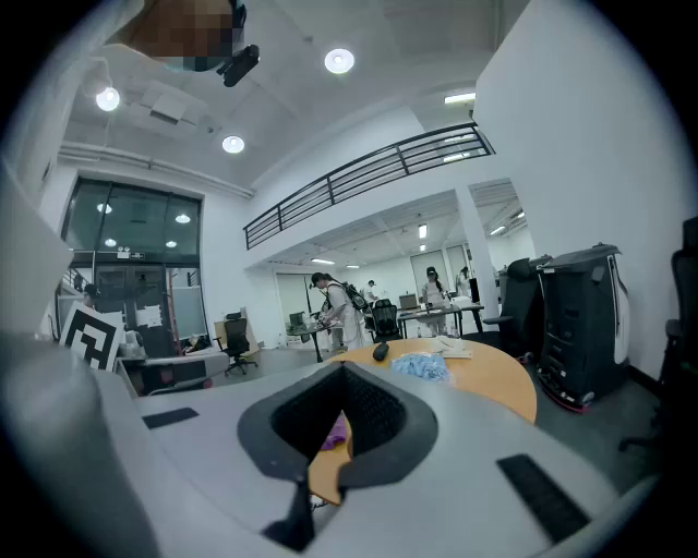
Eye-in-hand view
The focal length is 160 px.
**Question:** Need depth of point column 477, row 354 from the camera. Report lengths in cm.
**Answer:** Close to 58.3 cm.

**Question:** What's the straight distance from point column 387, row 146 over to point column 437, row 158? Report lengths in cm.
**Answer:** Just about 93.1 cm.

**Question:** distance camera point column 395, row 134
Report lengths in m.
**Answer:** Looks like 2.569 m.

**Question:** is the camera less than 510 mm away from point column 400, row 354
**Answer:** No

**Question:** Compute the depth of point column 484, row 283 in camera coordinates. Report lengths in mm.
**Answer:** It's roughly 1918 mm from the lens.

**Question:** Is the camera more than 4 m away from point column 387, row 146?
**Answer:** No

